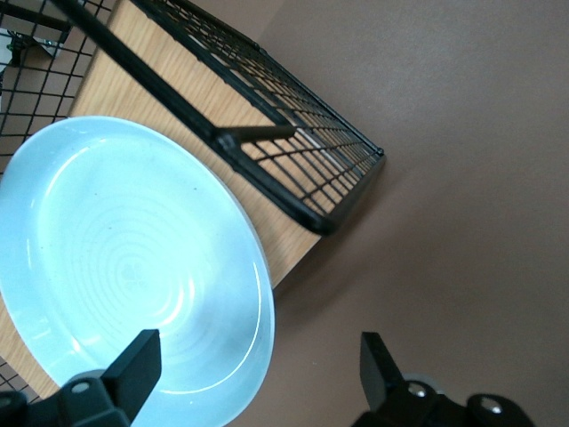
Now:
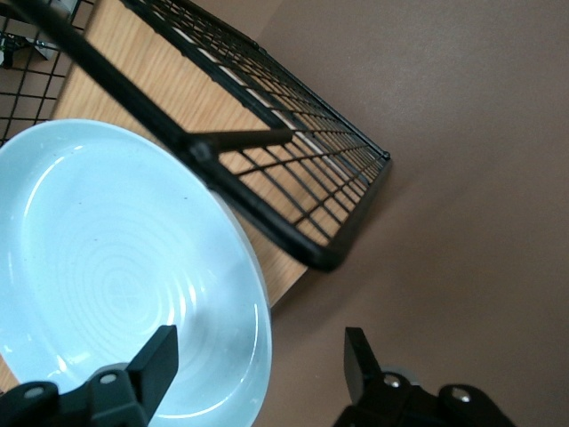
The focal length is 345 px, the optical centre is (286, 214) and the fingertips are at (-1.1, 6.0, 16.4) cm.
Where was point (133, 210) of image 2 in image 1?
[147, 199]
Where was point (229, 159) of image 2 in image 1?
[249, 148]
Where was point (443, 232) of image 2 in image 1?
[434, 225]
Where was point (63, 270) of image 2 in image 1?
[78, 257]
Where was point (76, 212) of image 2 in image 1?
[91, 202]
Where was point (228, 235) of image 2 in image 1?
[235, 222]
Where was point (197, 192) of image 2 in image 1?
[207, 182]
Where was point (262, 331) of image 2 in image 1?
[267, 308]
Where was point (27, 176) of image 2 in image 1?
[46, 169]
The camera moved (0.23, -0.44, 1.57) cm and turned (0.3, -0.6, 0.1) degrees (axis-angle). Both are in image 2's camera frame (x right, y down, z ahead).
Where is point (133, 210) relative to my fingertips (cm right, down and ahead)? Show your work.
Match in image 1: (147, 199)
Lens distortion: small
With the camera's turn undone = (147, 199) rotated by (-0.3, 0.6, -0.1) degrees = (151, 201)
Disparity in x = 151 - 133 = 18 px
Pixels from centre = 151 - 286 = -135 px
Depth = (focal length * move right - pixels from centre * move ahead) / disparity = (345 * 0.23 - (-135) * 1.57) / 18 = (79.35 - (-211.95)) / 18 = 291.3 / 18 = 16.2 cm
Right of the camera = (x - centre x) * depth / focal length = (133 - 286) * 16.2 / 345 = -7.2 cm
Down from the camera = (y - centre y) * depth / focal length = (210 - 214) * 16.2 / 345 = -0.2 cm
From the fingertips = (right, down, depth) - fingertips = (-7.2, -0.2, 16.2) - (-1.1, 6.0, 16.4) = (-6.1, -6.2, -0.2) cm
Would closing now pinch that exact spot? no
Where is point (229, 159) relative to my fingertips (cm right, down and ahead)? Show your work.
Match in image 1: (249, 148)
Lens distortion: too large to triangulate
Estimated depth ≈ 15.1 cm
Right of the camera = (x - centre x) * depth / focal length = (229 - 286) * 15.1 / 345 = -2.5 cm
Down from the camera = (y - centre y) * depth / focal length = (159 - 214) * 15.1 / 345 = -2.4 cm
From the fingertips = (right, down, depth) - fingertips = (-2.5, -2.4, 15.1) - (-1.1, 6.0, 16.4) = (-1.4, -8.4, -1.3) cm
Would closing now pinch that exact spot? no
